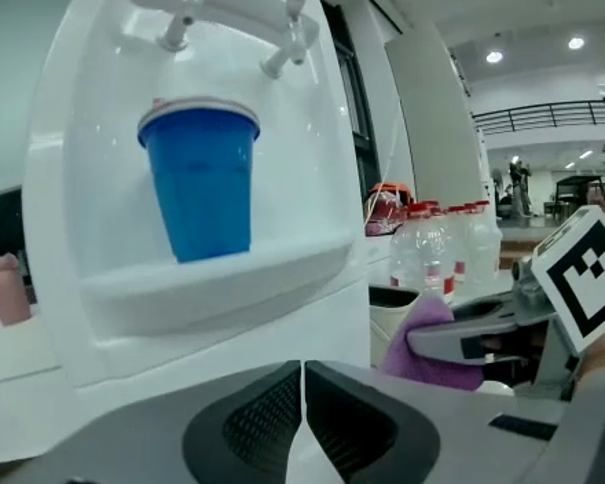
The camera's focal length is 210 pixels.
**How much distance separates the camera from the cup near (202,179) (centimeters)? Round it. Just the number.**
10

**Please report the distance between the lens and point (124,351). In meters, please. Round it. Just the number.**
0.08

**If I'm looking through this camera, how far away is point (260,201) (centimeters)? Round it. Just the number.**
18

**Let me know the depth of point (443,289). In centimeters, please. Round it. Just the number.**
61

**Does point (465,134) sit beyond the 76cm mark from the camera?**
Yep.

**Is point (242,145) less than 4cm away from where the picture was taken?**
Nope.

